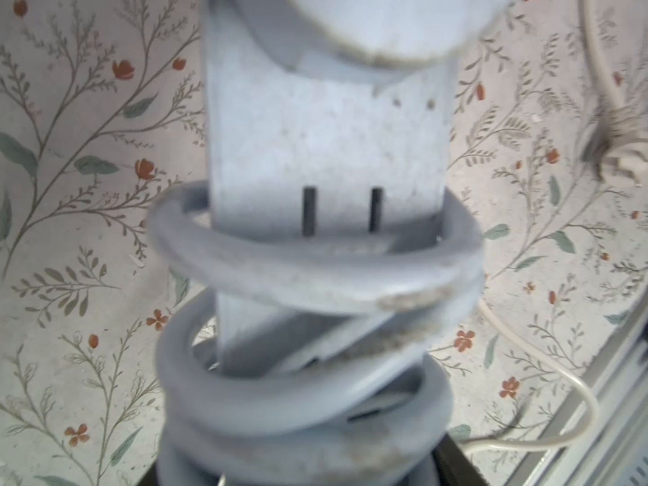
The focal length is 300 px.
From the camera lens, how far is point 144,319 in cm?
18.4

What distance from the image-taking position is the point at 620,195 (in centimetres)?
26.0

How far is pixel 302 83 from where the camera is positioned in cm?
5.3

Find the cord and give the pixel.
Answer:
(312, 272)

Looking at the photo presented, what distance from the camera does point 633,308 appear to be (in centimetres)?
28.0

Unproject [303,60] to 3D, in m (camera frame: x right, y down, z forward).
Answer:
(-0.003, -0.027, 0.049)

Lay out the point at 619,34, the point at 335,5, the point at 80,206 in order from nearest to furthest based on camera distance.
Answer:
the point at 335,5, the point at 80,206, the point at 619,34

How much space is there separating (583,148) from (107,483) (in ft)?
1.338

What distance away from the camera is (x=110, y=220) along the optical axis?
17.5cm

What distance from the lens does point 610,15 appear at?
23.3 centimetres

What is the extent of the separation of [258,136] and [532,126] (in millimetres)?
250

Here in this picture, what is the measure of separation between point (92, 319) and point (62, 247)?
4.3 centimetres

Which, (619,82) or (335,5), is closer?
(335,5)

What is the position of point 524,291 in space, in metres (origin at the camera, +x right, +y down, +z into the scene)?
(0.160, 0.037, 0.246)

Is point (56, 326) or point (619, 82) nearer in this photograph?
point (56, 326)

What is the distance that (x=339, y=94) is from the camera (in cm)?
5.4

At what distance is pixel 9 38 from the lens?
15.7 cm

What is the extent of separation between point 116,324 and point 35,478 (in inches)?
4.10
